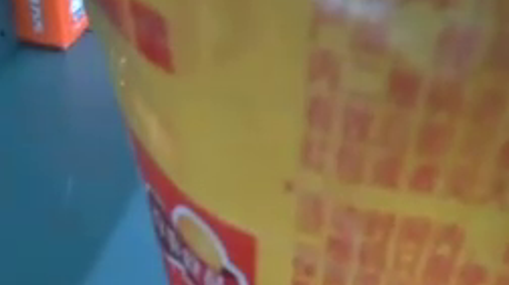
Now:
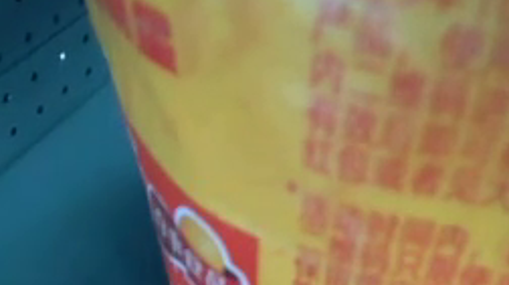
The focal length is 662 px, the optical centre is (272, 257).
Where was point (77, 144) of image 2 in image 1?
out of view
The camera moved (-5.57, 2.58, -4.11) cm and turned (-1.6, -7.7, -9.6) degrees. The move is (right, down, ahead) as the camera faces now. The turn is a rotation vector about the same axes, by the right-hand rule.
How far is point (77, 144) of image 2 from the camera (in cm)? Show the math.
Same point in image 1: out of view, so can't triangulate
Estimated depth ~ 42.9 cm
